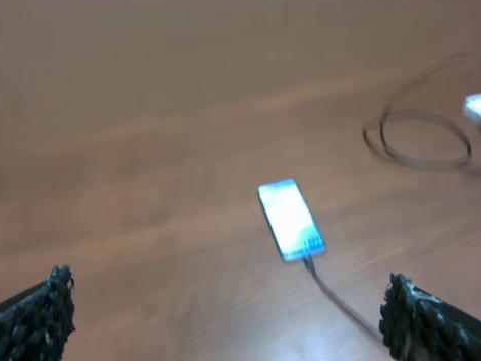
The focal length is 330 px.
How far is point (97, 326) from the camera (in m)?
0.49
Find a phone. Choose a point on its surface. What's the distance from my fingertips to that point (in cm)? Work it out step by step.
Where the fingertips would meet: pixel (228, 295), depth ≈ 9.5 cm
Phone: pixel (295, 229), depth ≈ 57.3 cm
Forward = object depth − fingertip depth = 57.3 − 9.5 = 47.8 cm
Right of the fingertips ≈ 11.1 cm
Down from the fingertips ≈ 5.5 cm
Distance = √(forward² + right² + down²) = √(47.8² + 11.1² + 5.5²) = 49.4 cm
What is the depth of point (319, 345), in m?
0.44
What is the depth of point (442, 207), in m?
0.58
